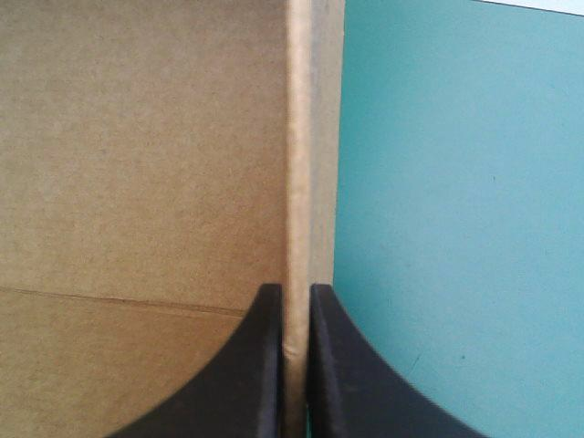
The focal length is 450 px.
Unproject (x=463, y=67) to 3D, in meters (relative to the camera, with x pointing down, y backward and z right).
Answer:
(-0.142, -0.493, 0.187)

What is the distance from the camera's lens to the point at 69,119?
7.77 inches

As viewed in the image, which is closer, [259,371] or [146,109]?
[259,371]

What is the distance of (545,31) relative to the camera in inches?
19.24

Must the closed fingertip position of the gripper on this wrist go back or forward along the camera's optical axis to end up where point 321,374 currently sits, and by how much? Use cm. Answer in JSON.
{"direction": "back", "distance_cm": 4.2}

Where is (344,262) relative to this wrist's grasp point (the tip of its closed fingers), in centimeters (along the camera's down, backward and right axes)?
(3.1, -32.1, 5.1)

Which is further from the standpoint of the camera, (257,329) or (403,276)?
(403,276)

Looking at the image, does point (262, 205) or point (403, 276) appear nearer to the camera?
point (262, 205)

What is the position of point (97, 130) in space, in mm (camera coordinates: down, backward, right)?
(-29, -195, -83)

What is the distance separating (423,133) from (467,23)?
148 millimetres

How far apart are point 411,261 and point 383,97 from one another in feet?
0.618

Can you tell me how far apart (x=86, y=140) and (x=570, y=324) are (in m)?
0.395

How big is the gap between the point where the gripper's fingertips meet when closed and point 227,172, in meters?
0.082

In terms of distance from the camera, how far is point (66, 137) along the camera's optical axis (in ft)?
0.653

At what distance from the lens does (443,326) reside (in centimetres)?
40.3

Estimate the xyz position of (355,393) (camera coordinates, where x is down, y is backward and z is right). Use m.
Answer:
(0.031, -0.071, 0.010)

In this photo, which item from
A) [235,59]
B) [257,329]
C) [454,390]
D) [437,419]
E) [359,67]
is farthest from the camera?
[359,67]

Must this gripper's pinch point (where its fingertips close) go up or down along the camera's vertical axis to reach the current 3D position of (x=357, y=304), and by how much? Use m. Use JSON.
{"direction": "down", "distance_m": 0.068}

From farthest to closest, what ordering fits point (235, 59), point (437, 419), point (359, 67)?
point (359, 67)
point (235, 59)
point (437, 419)

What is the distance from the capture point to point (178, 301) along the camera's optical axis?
0.201m

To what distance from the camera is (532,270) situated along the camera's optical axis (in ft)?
1.327

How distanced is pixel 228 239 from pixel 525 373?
1.029 feet

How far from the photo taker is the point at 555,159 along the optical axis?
1.431 feet

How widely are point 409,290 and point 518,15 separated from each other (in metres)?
0.331

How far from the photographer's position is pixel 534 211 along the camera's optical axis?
0.423 m

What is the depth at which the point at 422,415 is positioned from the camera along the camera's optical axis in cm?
6.5
